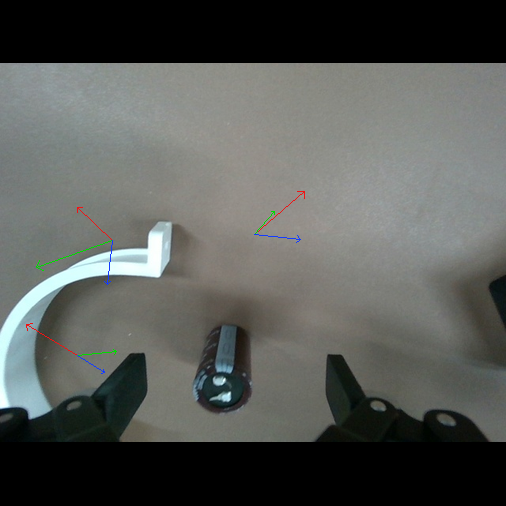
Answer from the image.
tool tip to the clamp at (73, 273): 3.9 inches.
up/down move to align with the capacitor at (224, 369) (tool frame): 0.3 inches up.
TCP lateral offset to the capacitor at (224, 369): 0.2 inches to the left.
